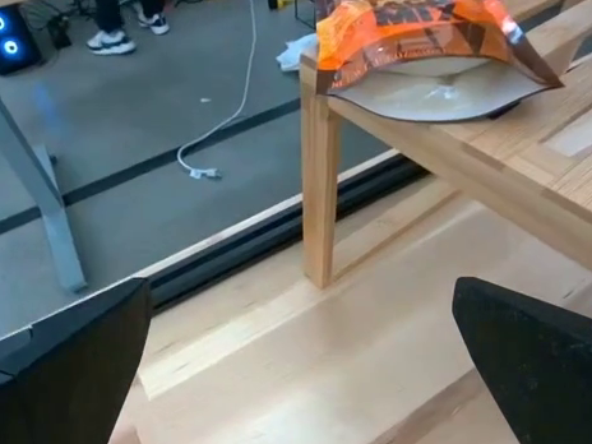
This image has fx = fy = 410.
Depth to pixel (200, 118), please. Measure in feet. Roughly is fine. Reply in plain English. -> That's 6 feet.
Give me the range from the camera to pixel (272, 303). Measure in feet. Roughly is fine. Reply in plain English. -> Around 1 foot.
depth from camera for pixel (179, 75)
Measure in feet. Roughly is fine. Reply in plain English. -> Pixel (179, 75) sits about 7 feet away.
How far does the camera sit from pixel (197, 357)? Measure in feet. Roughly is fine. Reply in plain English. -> That's 1 foot.
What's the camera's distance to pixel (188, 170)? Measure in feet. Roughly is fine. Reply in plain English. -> 5 feet, roughly.
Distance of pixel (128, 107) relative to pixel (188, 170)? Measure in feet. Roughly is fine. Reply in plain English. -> About 2 feet apart.
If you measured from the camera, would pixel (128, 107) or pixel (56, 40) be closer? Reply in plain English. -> pixel (128, 107)
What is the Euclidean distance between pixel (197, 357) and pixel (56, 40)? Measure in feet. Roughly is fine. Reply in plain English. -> Straight line: 9 feet.
